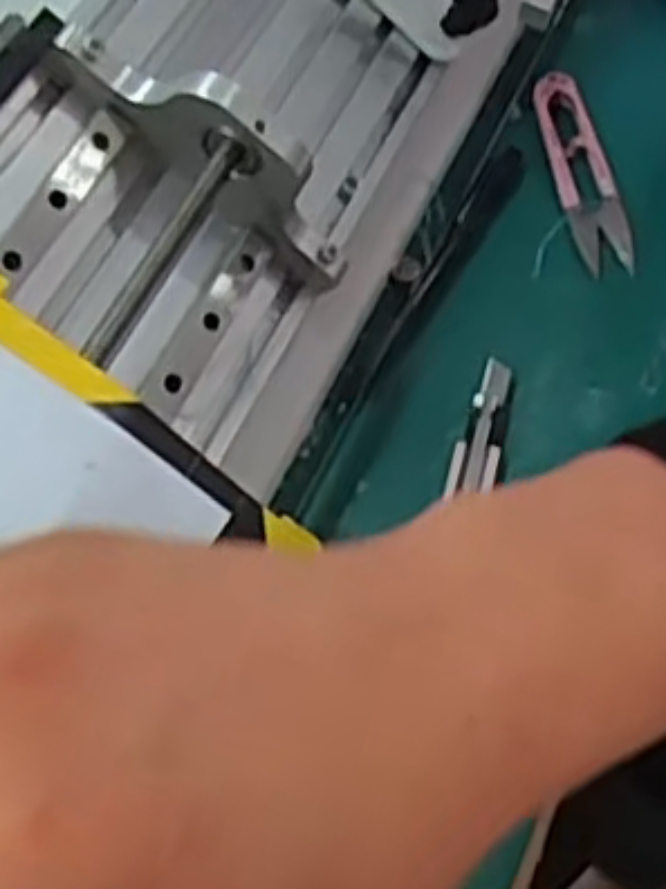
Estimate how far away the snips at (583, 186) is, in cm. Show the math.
Edges: (564, 73), (628, 275)
True size ~ 8.4 cm
Size in the image = sqrt((628 - 564)**2 + (275 - 73)**2) = 212 px
Focal length ~ 1310 px
Depth = focal length * true size / size in the image = 1310 * 8.4 / 212 = 51.9 cm
